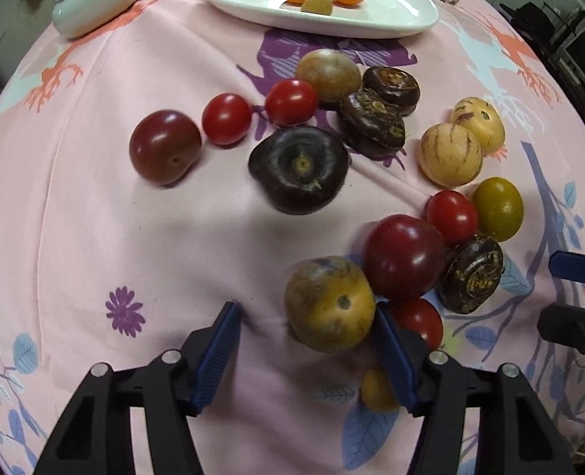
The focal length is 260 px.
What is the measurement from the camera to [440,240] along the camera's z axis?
106 mm

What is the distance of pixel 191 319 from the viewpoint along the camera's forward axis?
12.0 centimetres

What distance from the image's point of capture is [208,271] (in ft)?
0.415

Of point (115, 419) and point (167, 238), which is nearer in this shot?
point (115, 419)

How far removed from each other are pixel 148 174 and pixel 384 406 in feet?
0.532

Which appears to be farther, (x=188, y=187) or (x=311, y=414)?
(x=188, y=187)

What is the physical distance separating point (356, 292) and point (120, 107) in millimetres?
198

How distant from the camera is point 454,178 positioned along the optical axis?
127mm

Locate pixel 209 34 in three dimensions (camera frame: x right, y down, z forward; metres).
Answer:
(-0.076, -0.178, 0.171)

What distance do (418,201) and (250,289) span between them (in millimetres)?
105

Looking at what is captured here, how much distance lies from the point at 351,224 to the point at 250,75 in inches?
4.94

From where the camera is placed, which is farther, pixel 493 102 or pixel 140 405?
pixel 493 102

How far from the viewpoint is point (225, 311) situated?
0.109 m

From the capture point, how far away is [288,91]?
0.127 meters

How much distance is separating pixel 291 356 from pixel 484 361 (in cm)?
12.4

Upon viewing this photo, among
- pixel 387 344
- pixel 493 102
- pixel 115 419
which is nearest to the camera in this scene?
pixel 115 419

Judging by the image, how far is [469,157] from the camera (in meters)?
0.115

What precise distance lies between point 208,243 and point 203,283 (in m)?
0.020

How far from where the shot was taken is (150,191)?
13.4 cm

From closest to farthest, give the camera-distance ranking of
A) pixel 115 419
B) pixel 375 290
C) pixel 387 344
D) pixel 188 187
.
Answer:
pixel 115 419, pixel 387 344, pixel 375 290, pixel 188 187

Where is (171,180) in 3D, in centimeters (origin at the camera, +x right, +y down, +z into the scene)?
(-6.5, -3.1, 12.9)

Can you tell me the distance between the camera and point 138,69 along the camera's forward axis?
0.155 m

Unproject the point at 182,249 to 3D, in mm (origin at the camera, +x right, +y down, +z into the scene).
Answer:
(-57, 6, 128)
